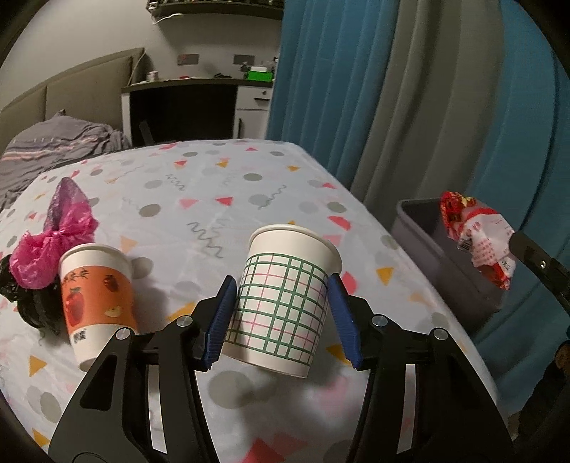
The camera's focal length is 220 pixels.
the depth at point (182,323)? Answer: About 7.2 centimeters.
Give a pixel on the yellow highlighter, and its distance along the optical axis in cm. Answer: Not in the image.
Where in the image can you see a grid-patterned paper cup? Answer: (283,303)
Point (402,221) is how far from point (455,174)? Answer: About 22.9 centimeters.
